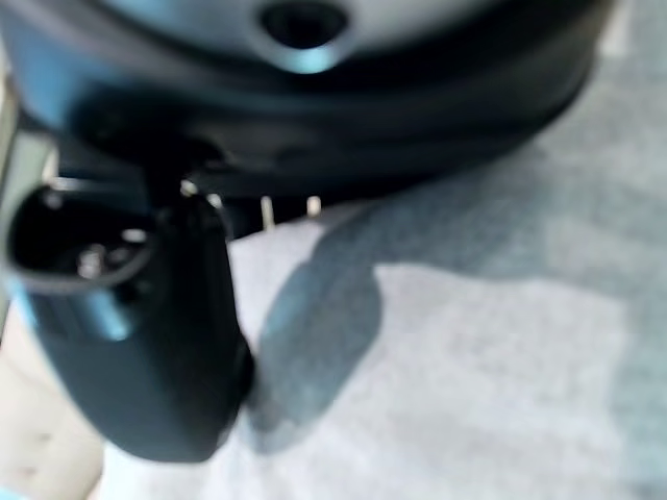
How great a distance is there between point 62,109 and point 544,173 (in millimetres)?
99

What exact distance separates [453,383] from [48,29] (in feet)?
0.404

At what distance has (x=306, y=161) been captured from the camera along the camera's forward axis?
0.208ft

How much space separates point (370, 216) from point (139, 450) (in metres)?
0.086

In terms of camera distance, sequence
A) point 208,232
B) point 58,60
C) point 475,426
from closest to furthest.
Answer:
point 58,60
point 208,232
point 475,426

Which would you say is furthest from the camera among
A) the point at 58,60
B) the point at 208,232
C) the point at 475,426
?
the point at 475,426

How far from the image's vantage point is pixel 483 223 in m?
0.080

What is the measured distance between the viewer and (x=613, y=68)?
0.079 meters

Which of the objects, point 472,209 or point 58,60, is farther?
point 472,209

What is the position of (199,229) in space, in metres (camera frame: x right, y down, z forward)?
(-0.028, -0.006, 0.066)

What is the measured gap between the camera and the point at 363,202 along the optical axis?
9.5 cm

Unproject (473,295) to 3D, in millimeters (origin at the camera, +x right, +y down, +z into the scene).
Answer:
(35, 9, 78)

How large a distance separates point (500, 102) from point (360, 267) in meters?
0.053

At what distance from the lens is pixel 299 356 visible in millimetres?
120

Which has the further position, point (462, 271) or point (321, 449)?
point (321, 449)

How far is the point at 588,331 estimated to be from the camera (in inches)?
3.67

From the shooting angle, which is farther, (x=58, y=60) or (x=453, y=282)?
(x=453, y=282)

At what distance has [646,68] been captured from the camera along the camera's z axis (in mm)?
76

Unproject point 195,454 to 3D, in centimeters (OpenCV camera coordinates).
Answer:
(-3.5, 5.0, 8.0)

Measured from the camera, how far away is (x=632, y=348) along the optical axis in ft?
0.279

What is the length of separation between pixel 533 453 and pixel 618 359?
1.41 inches

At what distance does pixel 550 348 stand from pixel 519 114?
0.074 m

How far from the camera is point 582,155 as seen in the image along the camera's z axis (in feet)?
0.250
